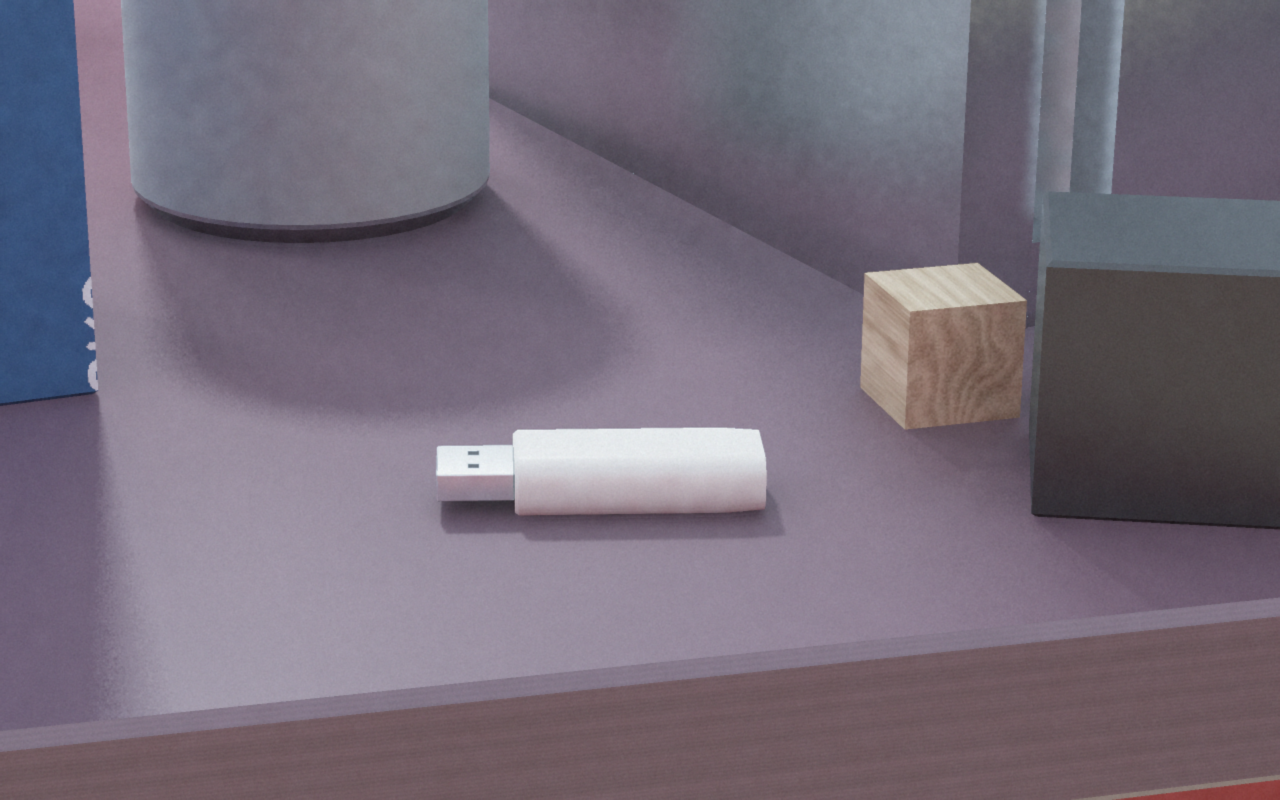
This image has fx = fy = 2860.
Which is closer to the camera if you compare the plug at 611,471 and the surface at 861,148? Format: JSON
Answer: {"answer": "plug at 611,471"}
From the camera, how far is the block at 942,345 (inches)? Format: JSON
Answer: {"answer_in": 18.5}
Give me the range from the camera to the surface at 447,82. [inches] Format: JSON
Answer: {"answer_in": 22.3}
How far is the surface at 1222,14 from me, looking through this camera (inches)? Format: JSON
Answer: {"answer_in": 19.9}
